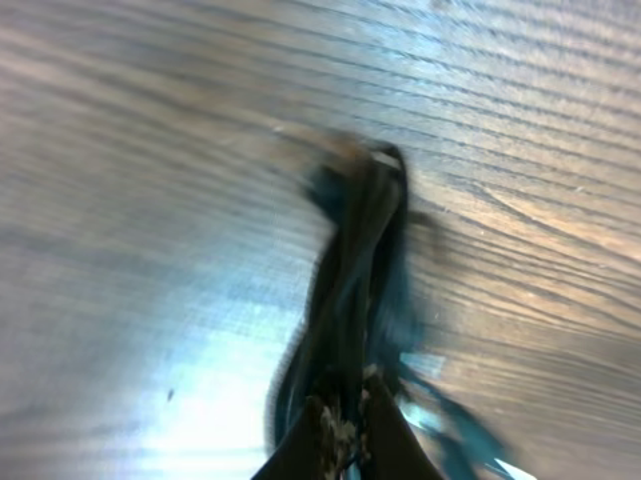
* **the spot at pixel (223, 80) depth (from camera):** 0.16 m
* **deeper object, the spot at pixel (144, 438) vs the spot at pixel (497, 58):** The spot at pixel (144, 438)
* **the spot at pixel (111, 443) observed depth:** 0.23 m
* **farther object (the spot at pixel (514, 456) | the spot at pixel (349, 116)):** The spot at pixel (514, 456)
* **dist the spot at pixel (514, 456) to the spot at pixel (144, 438):** 0.21 m
* **distance between the spot at pixel (349, 116) and the spot at pixel (497, 58):** 0.06 m
* **the spot at pixel (263, 388) z-depth:** 0.22 m
